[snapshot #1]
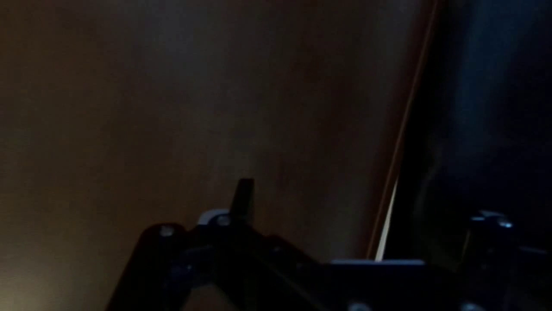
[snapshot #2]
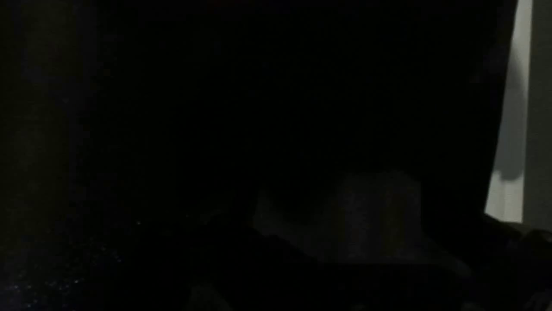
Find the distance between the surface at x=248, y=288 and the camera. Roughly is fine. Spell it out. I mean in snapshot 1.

Ten centimetres.

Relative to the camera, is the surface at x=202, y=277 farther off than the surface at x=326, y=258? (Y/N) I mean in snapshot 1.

N.

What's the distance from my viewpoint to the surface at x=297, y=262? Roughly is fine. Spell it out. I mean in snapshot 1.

Nine centimetres.

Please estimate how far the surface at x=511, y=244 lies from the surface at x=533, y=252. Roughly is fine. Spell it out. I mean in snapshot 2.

Two centimetres.

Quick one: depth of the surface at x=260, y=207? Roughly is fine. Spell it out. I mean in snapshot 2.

Fourteen centimetres.

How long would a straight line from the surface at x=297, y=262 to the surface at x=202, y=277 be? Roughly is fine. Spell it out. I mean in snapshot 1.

Four centimetres.

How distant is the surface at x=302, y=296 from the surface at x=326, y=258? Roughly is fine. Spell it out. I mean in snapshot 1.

Fourteen centimetres.

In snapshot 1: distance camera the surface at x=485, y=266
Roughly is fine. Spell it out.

Nine centimetres.

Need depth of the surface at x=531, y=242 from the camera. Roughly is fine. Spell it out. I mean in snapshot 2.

Eleven centimetres.

